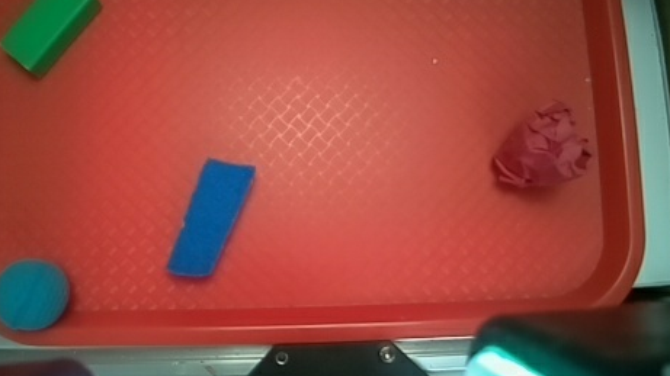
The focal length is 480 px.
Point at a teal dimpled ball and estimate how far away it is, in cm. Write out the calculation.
Position in the image: (34, 293)
Opposite edges: (31, 260), (31, 331)
Apparent size = 331 − 260 = 71 px
Physical size ≈ 3.9 cm
Depth = focal length × physical size ÷ apparent size = 480 × 3.9 ÷ 71 = 26.4 cm
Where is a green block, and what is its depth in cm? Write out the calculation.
Position in the image: (48, 23)
Opposite edges: (29, 5), (72, 42)
Apparent size = √((72 − 29)² + (42 − 5)²) = 57 px
Physical size ≈ 3.3 cm
Depth = focal length × physical size ÷ apparent size = 480 × 3.3 ÷ 57 = 27.8 cm
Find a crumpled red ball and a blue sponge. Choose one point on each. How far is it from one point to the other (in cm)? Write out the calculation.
Crumpled red ball: at (544, 148), depth ≈ 25.7 cm
Blue sponge: at (214, 219), depth ≈ 26.6 cm
Difference in the image plane ≈ 18.5 cm
Depth difference = 26.6 − 25.7 = 0.9 cm
Distance = √(difference in the image plane² + depth difference²) = √(18.5² + 0.9²) = 18.5 cm
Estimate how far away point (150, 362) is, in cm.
27.2
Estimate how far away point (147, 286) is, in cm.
27.8
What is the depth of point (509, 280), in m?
0.282
